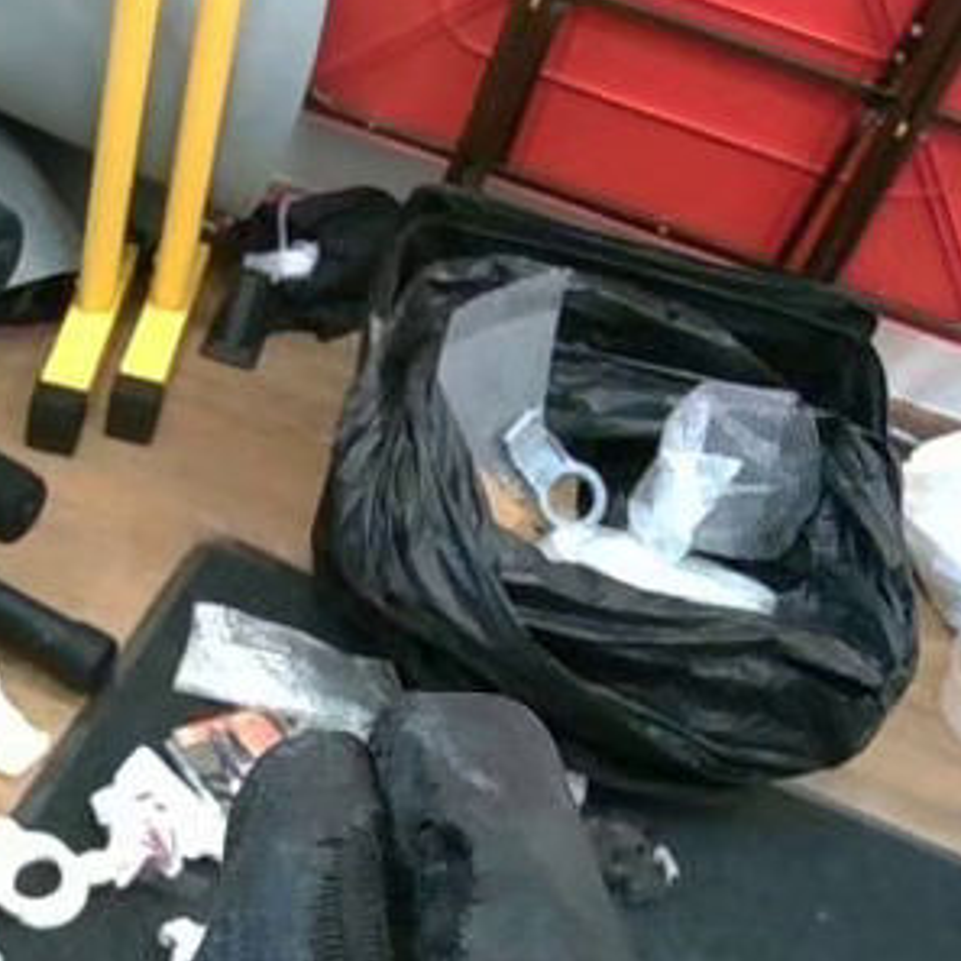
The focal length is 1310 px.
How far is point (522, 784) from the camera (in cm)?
8.0
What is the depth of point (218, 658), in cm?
107.5
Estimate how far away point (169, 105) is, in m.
1.230
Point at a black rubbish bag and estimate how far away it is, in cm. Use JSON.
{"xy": [661, 694], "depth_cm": 101.1}
